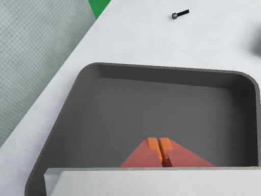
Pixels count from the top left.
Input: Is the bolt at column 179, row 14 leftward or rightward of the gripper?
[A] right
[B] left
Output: A
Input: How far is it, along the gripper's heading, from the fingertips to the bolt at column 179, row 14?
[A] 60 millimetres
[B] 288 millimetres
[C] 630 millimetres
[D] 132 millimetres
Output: B
